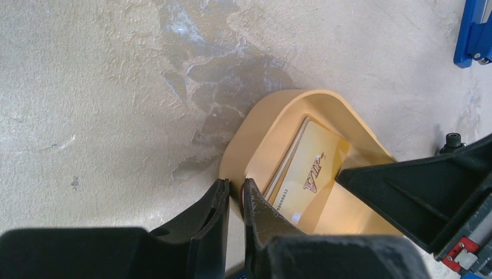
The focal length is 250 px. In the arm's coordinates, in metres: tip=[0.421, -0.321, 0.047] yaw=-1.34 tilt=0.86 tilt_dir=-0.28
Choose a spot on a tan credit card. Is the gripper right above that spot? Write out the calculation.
Tan credit card: pixel (304, 181)
Spot straight below the gripper: (236, 184)
Gap right in the picture ≈ 0.072 m
Gap up in the picture ≈ -0.013 m
Picture right, in the arm's axes = (cos(yaw), sin(yaw)) = (cos(-1.34), sin(-1.34)) = (0.229, -0.973)
Picture up, in the arm's axes = (-sin(yaw), cos(yaw)) = (0.973, 0.229)
Move = gap right × picture right + gap up × picture up = 0.072 × (0.229, -0.973) + (-0.013) × (0.973, 0.229) = (0.004, -0.073) m
New position = tip + move = (0.421, -0.321) + (0.004, -0.073) = (0.425, -0.394) m
Length of the move = √(0.004² + (-0.073)²) = 0.073 m
Lined up (within 0.02 m)? 0.073 ≥ 0.02, so no
